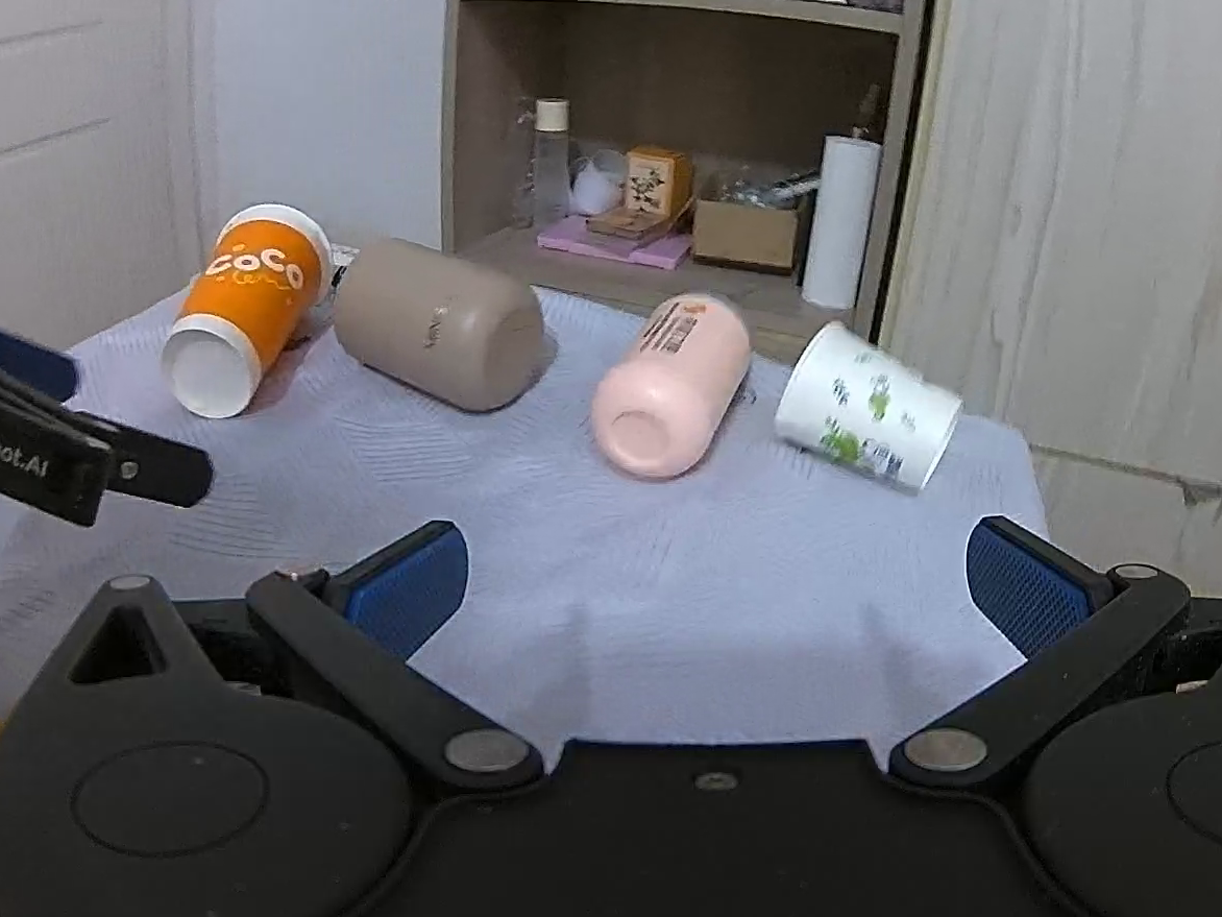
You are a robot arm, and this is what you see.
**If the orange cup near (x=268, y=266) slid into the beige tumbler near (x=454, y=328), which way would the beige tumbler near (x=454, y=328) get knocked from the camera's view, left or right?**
right

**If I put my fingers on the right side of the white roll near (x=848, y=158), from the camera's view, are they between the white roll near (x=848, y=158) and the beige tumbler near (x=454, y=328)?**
no

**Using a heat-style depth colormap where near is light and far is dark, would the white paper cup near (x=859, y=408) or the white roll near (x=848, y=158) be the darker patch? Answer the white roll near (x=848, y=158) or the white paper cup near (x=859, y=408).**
the white roll

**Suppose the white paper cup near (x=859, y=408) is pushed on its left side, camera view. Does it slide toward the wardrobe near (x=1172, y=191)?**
yes

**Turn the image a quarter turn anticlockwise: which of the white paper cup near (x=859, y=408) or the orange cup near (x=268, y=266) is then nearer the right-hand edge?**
the white paper cup

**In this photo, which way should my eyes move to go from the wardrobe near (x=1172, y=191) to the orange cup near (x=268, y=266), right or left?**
left

